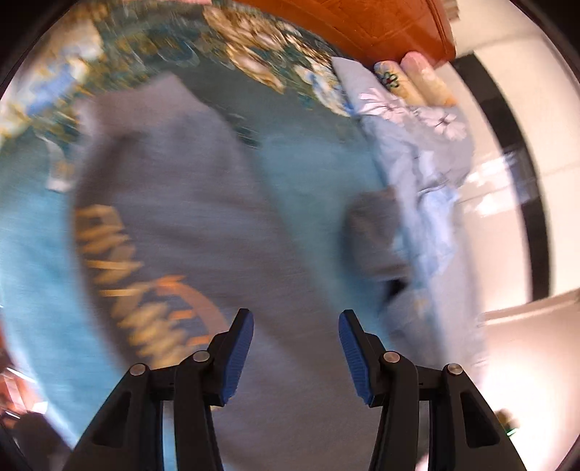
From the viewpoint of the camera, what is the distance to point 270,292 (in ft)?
0.607

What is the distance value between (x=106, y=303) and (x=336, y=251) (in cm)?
23.5

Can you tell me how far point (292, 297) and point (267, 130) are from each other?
18.8 cm

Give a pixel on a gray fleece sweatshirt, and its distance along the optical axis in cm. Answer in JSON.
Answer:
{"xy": [189, 225], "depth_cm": 15.0}

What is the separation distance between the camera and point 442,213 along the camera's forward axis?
1.317ft

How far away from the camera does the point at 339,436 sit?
0.634ft

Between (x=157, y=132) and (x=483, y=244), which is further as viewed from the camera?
(x=483, y=244)

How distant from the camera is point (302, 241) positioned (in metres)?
0.227

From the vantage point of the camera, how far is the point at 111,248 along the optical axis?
0.106m

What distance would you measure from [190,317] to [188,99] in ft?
0.665

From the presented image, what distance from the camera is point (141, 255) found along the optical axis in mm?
121

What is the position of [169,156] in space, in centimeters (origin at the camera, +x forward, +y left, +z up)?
(14.6, 9.8, 7.8)

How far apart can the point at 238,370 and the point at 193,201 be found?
127mm

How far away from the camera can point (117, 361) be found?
9.3 cm

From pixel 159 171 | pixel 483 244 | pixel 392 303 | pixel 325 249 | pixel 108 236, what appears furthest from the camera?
pixel 483 244

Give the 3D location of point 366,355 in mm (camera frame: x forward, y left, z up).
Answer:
(78, -29, -39)

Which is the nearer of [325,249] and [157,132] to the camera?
[157,132]

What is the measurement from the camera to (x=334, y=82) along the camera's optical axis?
0.423 meters
